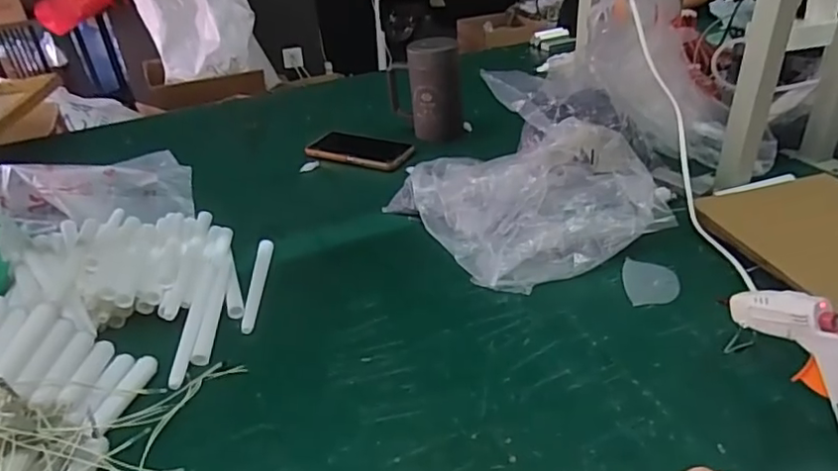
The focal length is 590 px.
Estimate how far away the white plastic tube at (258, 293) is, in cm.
65.6
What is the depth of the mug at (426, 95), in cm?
95.9
